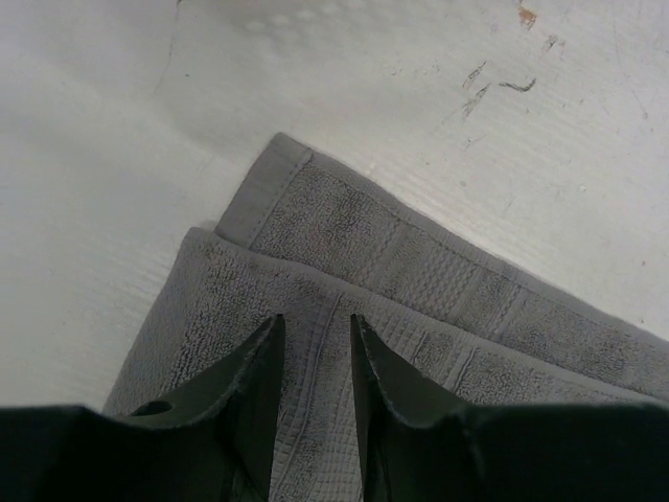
[request] How much distance separates the camera from the spot at pixel (599, 323)? A rough figure will do.
[reply] 190 mm
[request] Is the spot at pixel (512, 279) set back farther from the camera than the spot at pixel (417, 413)?
[reply] yes
[request] What's the camera's distance to the spot at pixel (137, 429)? A rough figure will do.
[reply] 40 mm
[request] What's the extra depth of the spot at pixel (531, 294) beyond the spot at pixel (134, 17)? A rough figure will do.
[reply] 26 mm
[request] Camera-to-spot at pixel (24, 356) range? A rough figure will do.
[reply] 170 mm
[request] Please estimate how far the spot at pixel (599, 323) lies from the spot at pixel (24, 356). A rough figure will do.
[reply] 256 mm
